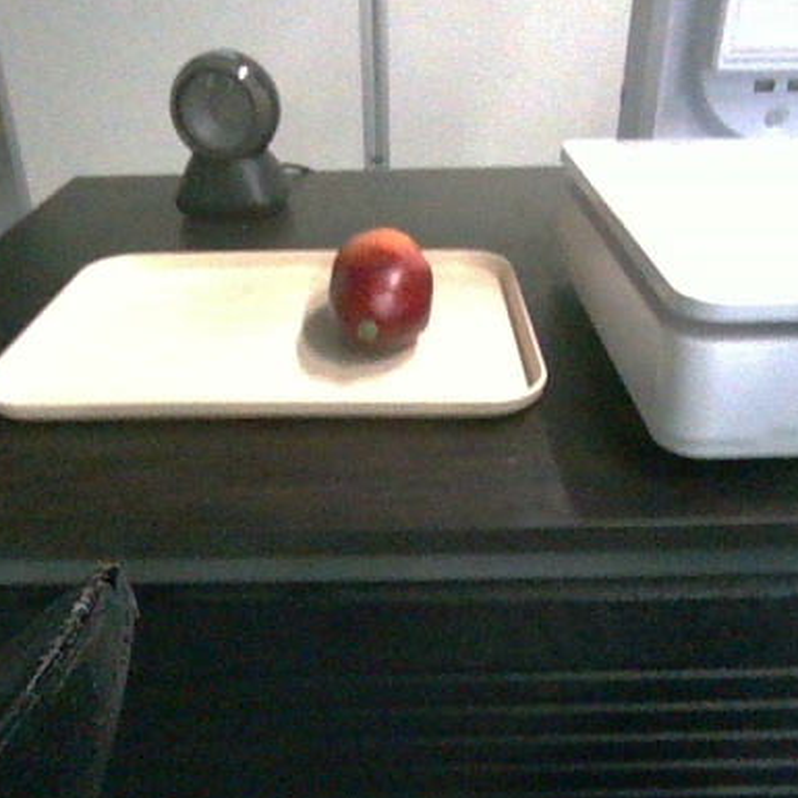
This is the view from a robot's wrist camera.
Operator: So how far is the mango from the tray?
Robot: The 3D distance between the mango and the tray comes to 13.0 centimetres.
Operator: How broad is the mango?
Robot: The mango is roughly 5.8 centimetres across.
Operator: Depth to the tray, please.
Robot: Seen from the camera, the tray lies at a depth of 51.3 centimetres.
